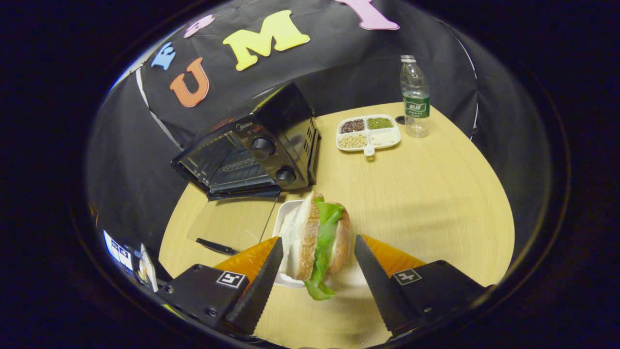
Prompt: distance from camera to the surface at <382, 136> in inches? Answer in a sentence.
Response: The surface at <382, 136> lies at roughly 12.8 inches from the camera.

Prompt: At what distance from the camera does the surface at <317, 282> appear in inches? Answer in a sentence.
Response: The range from the camera to the surface at <317, 282> is 4.4 inches.

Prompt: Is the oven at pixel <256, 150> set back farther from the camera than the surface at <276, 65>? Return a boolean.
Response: false

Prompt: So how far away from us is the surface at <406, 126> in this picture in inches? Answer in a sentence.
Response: Along the camera's viewing axis, the surface at <406, 126> is 11.8 inches out.

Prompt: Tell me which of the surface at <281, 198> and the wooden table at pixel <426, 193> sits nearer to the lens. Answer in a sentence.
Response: Of the surface at <281, 198> and the wooden table at pixel <426, 193>, the shallower in depth is the wooden table at pixel <426, 193>.

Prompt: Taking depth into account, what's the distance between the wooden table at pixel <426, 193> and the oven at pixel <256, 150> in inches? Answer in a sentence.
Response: A straight line from the wooden table at pixel <426, 193> to the oven at pixel <256, 150> would be 11.0 inches long.

